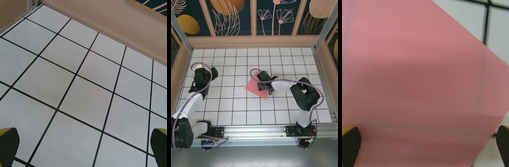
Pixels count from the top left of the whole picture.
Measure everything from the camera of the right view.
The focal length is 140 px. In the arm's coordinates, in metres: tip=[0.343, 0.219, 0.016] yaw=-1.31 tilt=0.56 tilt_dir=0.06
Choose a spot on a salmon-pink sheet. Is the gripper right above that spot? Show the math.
Salmon-pink sheet: at (411, 65)
Spot straight below the gripper: (426, 130)
Offset right in the image ≈ -0.010 m
Offset up in the image ≈ 0.046 m
Image right, in the arm's axes = (cos(yaw), sin(yaw)) = (cos(-1.31), sin(-1.31)) = (0.258, -0.966)
Image up, in the arm's axes = (-sin(yaw), cos(yaw)) = (0.966, 0.258)
Move = offset right * image right + offset up * image up = -0.010 * (0.258, -0.966) + 0.046 * (0.966, 0.258) = (0.042, 0.022) m
Target = tip + move = (0.343, 0.219) + (0.042, 0.022) = (0.385, 0.241) m
Distance to move = sqrt(0.042^2 + 0.022^2) = 0.047 m
Lined up (within 0.02 m)? 0.047 >= 0.02, so no
